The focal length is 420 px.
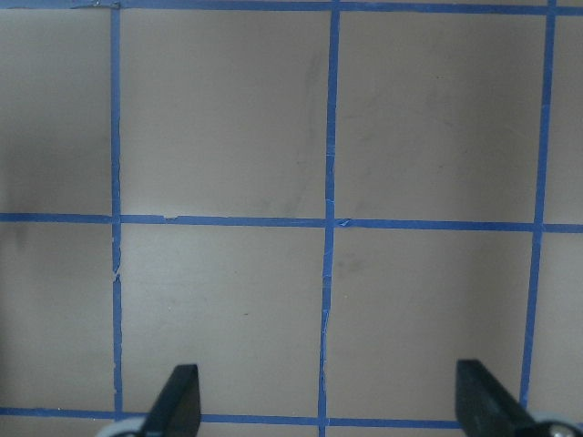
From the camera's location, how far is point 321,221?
1.560ft

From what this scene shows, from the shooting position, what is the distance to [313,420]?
1.633 ft

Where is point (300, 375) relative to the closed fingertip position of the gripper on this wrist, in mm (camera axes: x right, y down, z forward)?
(-4, 124, 333)

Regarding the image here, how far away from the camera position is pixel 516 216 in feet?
1.546

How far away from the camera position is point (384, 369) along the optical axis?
491 mm

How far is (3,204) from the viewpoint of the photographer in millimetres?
479

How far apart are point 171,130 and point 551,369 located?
51.2cm

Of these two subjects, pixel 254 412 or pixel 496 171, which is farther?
pixel 254 412

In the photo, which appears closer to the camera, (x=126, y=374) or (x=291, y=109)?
(x=291, y=109)

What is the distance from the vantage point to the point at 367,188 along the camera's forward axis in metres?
0.471

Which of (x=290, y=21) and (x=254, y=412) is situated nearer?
(x=290, y=21)

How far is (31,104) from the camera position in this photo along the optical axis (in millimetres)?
468

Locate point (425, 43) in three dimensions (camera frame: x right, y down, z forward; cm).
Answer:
(14.3, -19.1, 45.5)

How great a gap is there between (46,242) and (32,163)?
0.091 metres

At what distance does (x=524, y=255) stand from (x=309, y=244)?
0.242 m

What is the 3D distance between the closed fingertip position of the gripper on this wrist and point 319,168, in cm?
33.0

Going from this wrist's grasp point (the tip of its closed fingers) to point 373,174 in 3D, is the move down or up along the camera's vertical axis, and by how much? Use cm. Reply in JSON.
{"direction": "up", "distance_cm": 10.8}

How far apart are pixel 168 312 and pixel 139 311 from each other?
34 mm

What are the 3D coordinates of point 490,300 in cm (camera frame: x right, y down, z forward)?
(22.5, 9.2, 48.1)

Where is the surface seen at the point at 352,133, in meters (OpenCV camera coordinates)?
(0.065, -0.095, 0.466)

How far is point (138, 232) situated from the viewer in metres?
0.480

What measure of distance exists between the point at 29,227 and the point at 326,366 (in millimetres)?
376

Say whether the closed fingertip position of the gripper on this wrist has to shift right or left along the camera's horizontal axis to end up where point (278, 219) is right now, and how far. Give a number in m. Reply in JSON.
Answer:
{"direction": "left", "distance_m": 0.028}

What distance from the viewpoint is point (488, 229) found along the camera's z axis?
47.3 cm

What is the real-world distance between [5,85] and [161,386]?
1.260 feet
